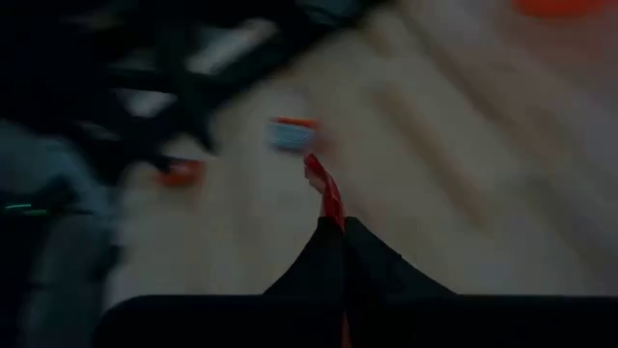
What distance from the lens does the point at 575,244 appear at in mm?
210

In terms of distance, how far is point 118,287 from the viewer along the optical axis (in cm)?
38.9

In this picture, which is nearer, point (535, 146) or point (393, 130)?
point (535, 146)

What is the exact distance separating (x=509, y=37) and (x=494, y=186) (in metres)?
0.168

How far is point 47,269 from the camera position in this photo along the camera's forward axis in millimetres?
478

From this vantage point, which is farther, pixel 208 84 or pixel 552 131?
pixel 208 84

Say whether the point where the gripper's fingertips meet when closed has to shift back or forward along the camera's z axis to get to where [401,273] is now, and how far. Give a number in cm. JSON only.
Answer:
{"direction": "back", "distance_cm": 4.3}

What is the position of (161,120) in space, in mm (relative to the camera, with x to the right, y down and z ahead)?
(-243, -91, 507)

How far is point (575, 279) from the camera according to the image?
201 millimetres

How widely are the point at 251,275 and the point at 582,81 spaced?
0.341 m

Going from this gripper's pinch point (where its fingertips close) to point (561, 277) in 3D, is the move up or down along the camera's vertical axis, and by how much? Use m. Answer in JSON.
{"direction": "down", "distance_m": 0.048}

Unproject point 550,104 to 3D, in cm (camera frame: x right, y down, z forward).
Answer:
(20.2, -6.0, 26.2)

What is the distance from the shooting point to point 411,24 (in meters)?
0.385

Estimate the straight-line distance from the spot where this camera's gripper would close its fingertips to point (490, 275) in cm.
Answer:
17.2

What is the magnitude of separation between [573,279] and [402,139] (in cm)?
17.0

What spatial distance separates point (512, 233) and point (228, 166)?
1.039ft

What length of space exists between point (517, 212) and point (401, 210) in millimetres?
87

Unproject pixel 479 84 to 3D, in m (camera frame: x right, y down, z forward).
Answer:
(0.163, -0.089, 0.302)

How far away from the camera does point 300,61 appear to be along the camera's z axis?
450mm

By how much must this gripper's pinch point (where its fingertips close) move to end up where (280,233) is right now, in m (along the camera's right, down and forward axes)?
(-0.042, 0.040, 0.211)

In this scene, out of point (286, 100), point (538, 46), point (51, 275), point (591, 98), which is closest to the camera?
point (591, 98)

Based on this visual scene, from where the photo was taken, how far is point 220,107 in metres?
0.481

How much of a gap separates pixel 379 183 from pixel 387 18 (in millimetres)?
244

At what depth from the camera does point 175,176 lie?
0.407 metres

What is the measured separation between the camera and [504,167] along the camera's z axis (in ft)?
0.834

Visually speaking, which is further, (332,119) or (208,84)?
(208,84)

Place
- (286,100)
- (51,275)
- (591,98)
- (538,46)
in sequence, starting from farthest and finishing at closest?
(51,275)
(286,100)
(538,46)
(591,98)
